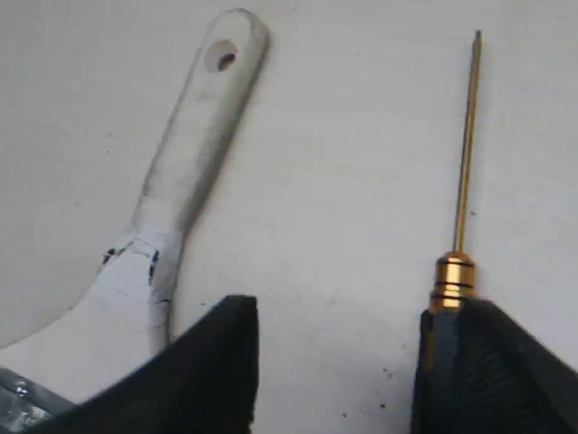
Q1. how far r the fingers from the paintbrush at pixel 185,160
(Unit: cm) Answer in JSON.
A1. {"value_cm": 13.0}

